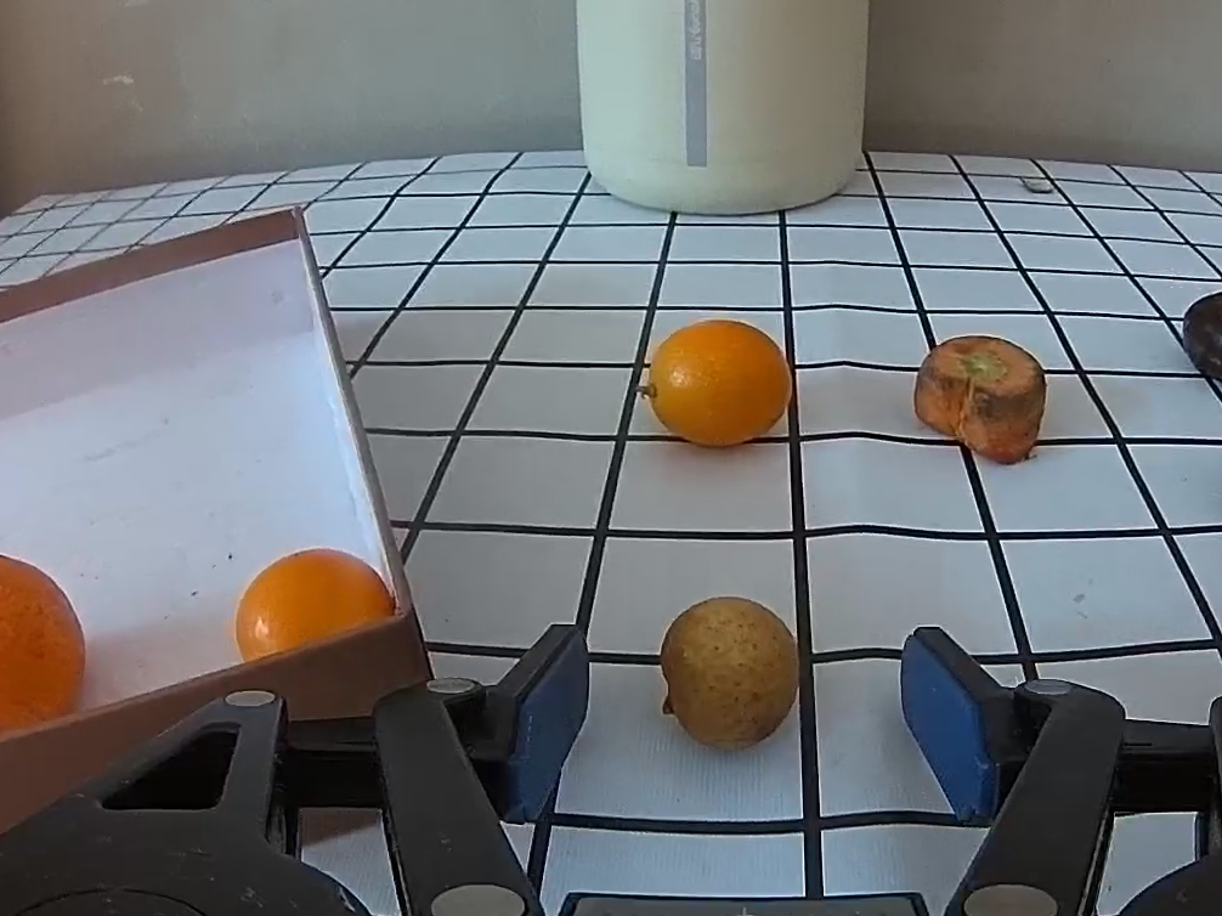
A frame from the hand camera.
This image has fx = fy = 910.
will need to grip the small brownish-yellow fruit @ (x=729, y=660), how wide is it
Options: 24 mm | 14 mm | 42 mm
24 mm
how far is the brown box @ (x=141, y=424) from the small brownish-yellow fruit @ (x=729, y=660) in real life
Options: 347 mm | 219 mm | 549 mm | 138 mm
219 mm
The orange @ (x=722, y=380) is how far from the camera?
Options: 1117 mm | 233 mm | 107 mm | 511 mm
233 mm
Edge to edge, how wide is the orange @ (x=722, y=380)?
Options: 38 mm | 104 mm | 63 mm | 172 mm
38 mm
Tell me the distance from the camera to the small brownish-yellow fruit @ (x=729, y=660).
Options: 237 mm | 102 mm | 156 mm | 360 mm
156 mm
